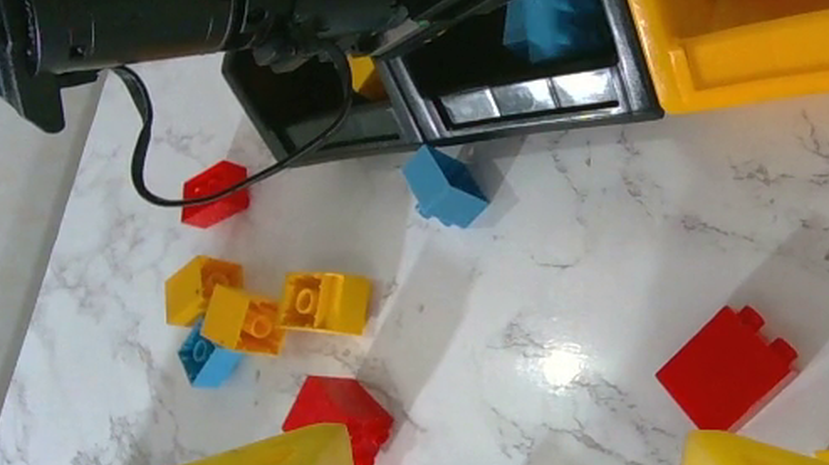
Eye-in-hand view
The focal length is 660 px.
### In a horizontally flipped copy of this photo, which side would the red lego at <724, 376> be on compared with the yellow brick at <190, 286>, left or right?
left

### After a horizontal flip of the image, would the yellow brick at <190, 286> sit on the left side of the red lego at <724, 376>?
no

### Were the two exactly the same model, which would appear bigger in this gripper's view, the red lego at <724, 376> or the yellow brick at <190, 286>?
the red lego

